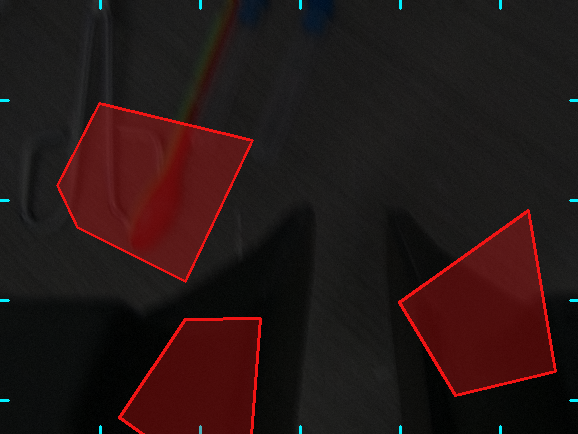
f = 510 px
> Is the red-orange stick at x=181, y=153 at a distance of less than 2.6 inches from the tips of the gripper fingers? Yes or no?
No.
